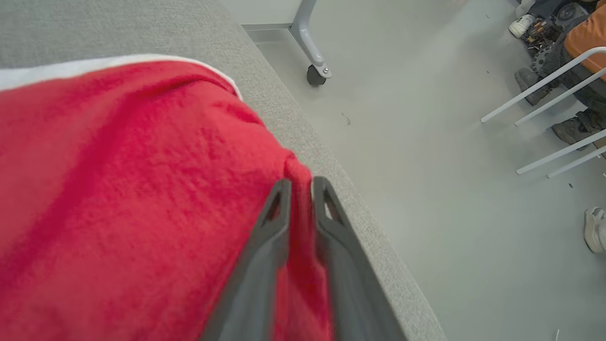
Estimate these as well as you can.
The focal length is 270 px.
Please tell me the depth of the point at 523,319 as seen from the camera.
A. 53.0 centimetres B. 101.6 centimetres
B
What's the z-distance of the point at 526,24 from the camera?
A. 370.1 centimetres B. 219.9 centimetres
B
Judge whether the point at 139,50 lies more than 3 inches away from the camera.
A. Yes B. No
A
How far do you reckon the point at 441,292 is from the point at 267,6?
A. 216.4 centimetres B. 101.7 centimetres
B
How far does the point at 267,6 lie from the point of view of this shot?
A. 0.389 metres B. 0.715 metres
B
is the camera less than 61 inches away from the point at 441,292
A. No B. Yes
B
